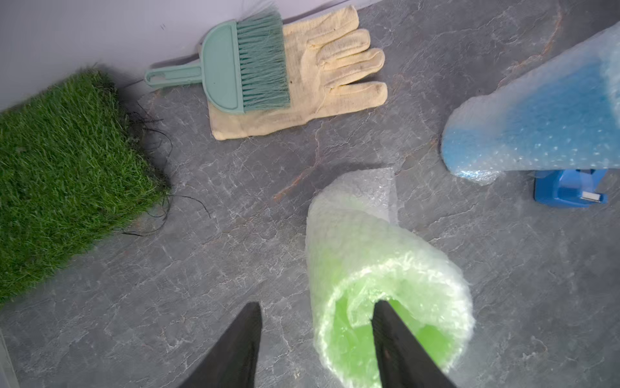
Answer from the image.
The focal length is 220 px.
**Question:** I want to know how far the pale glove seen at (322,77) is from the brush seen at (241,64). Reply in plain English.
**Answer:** The real-world distance between the pale glove seen at (322,77) and the brush seen at (241,64) is approximately 11.1 centimetres.

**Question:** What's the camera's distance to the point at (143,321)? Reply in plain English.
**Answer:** The distance from the camera to the point at (143,321) is 29.4 centimetres.

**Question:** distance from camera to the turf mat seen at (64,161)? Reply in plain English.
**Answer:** The camera is separated from the turf mat seen at (64,161) by 26.1 centimetres.

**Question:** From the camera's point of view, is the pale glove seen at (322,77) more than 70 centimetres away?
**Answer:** no

